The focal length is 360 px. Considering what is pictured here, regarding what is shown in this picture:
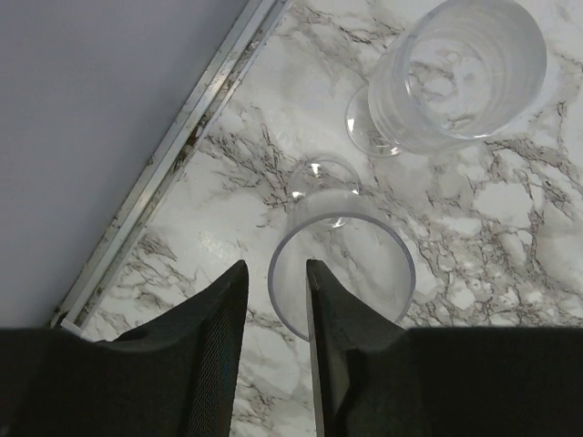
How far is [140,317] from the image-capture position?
362mm

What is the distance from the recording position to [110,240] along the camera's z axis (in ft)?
1.17

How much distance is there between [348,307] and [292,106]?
0.864ft

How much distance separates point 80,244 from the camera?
1.088 ft

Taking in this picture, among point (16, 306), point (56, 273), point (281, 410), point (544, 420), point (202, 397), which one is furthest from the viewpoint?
point (281, 410)

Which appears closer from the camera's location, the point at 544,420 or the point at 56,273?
the point at 544,420

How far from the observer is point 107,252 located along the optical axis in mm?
357

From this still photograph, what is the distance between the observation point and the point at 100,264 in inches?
14.17

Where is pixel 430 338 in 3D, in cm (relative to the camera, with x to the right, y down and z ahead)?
(1.3, 1.1, 3.3)

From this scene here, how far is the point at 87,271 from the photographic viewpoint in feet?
1.20

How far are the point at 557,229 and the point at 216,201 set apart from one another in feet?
1.06

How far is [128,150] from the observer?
305 millimetres

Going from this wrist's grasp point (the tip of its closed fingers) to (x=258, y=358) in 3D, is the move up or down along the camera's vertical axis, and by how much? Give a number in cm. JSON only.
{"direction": "down", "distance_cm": 11.9}

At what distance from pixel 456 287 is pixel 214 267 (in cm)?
23.6

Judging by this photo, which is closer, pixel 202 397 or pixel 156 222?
pixel 202 397

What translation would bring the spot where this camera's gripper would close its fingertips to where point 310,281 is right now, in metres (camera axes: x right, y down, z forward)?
(0.012, 0.001, -0.030)

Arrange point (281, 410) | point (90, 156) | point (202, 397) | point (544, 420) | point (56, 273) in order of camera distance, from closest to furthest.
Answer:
point (544, 420) → point (202, 397) → point (90, 156) → point (56, 273) → point (281, 410)

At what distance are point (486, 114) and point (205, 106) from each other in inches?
9.59

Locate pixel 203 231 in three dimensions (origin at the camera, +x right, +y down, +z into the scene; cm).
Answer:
(-8.8, 0.8, 34.5)

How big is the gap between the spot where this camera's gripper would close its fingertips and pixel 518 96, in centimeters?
12.6

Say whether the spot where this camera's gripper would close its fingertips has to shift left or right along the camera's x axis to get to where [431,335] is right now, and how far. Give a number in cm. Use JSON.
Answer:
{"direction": "right", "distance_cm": 2.0}

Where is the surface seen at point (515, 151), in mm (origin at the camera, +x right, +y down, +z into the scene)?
(200, -65, 321)

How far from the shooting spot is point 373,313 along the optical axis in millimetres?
89

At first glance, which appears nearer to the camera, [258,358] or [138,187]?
[138,187]

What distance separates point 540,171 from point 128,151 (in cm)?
36.9

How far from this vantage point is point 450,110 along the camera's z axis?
12.50 inches

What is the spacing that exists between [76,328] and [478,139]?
40.7 centimetres
